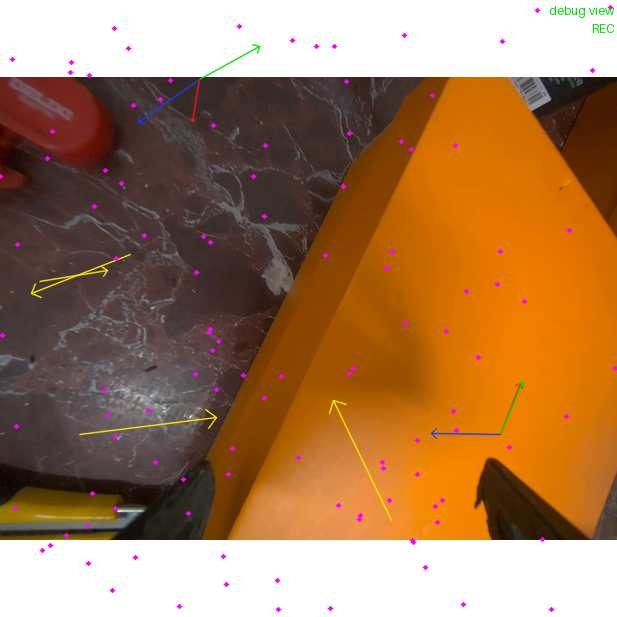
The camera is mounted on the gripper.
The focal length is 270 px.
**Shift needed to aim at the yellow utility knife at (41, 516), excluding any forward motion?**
171 mm to the left, 73 mm down

